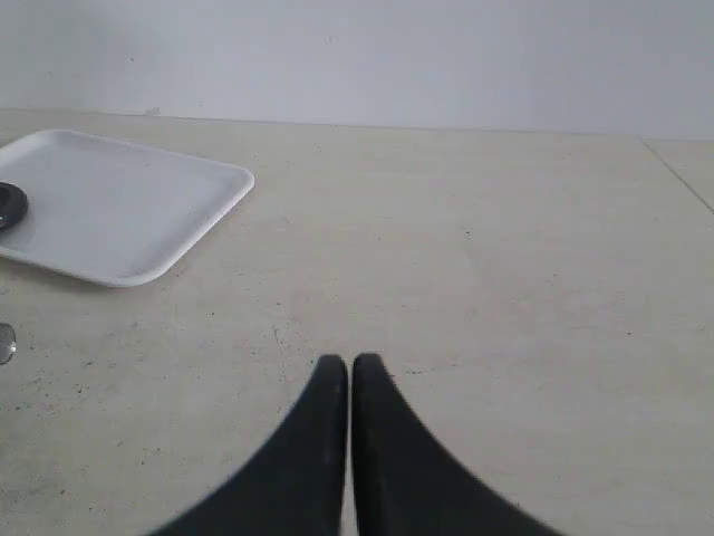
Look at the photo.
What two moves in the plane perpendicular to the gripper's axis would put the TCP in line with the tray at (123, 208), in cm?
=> left by 20.1 centimetres, then down by 6.9 centimetres
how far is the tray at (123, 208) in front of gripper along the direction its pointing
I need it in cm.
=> roughly 37.3 centimetres
